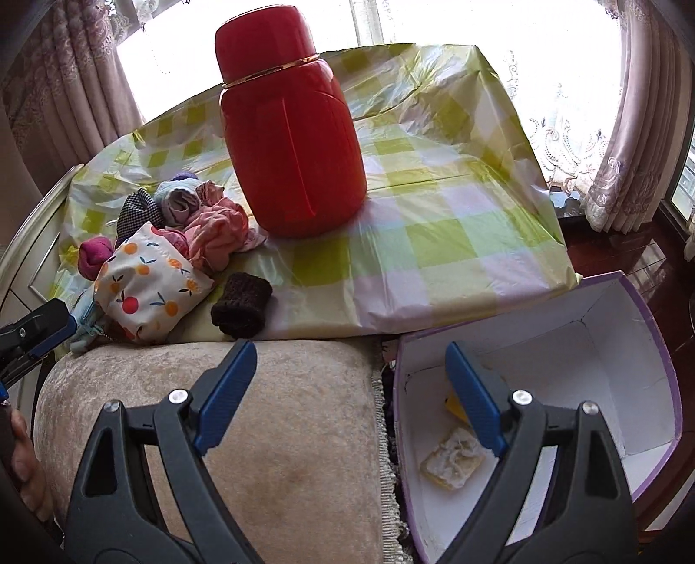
Tell me which of pixel (462,165) and the tall red thermos at (291,143) is more distant from the lens.
a. the tall red thermos at (291,143)
b. pixel (462,165)
b. pixel (462,165)
From the tall red thermos at (291,143), how far is the fruit-print pouch at (147,286)?
a. 106mm
b. 312mm
c. 538mm
d. 182mm
d. 182mm
Tell me the distance from the viewpoint to pixel (203,176).
a. 470mm
b. 330mm
a. 470mm
